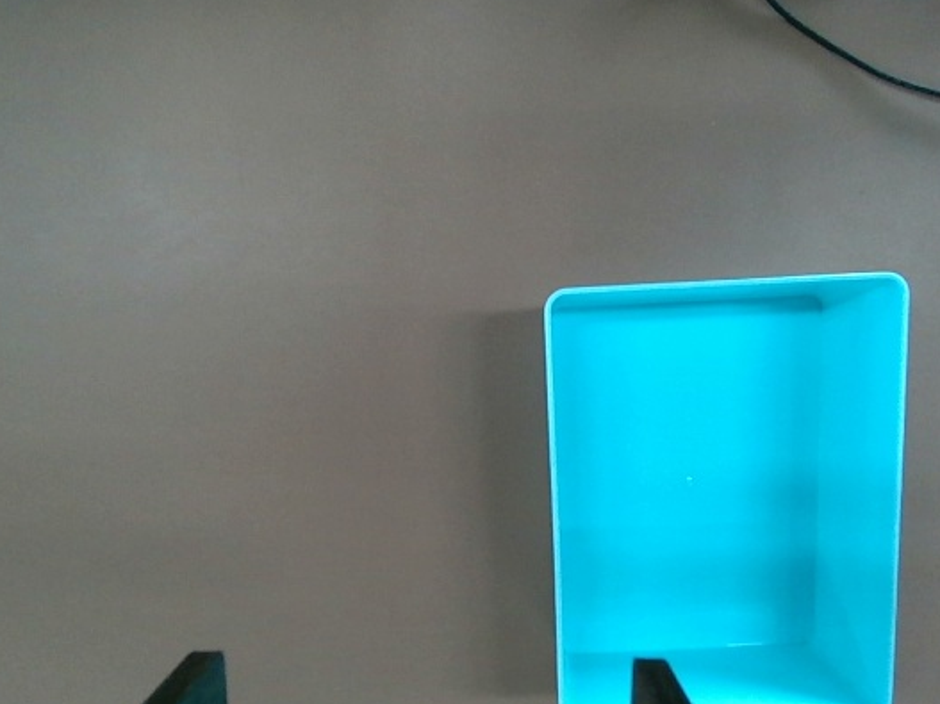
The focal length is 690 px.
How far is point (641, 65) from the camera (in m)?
0.535
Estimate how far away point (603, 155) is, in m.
0.545
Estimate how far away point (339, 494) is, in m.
0.587
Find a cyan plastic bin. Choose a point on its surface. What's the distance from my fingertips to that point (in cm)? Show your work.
Where the fingertips would meet: at (435, 669), depth ≈ 16.4 cm
Cyan plastic bin: at (728, 414), depth ≈ 57.1 cm
Ahead = object depth - fingertip depth = 57.1 - 16.4 = 40.7 cm
Right of the fingertips ≈ 21.6 cm
Down from the fingertips ≈ -6.3 cm
Distance = sqrt(ahead^2 + right^2 + down^2) = sqrt(40.7^2 + 21.6^2 + (-6.3)^2) = 46.5 cm
